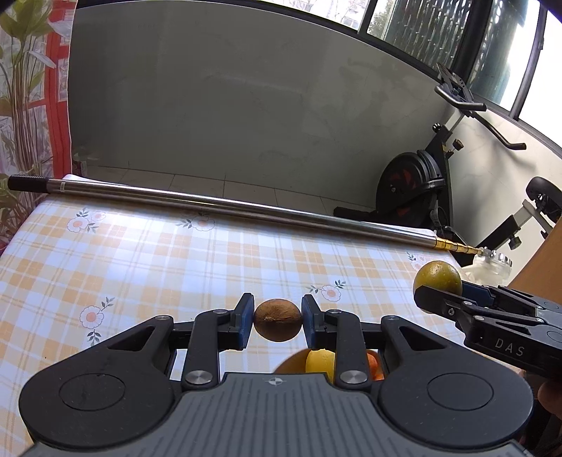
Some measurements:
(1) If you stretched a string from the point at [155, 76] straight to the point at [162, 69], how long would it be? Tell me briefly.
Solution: Roughly 5.3 cm in a straight line.
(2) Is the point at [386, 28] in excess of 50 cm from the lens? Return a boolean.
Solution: true
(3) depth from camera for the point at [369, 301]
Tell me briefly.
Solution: 42.0 cm.
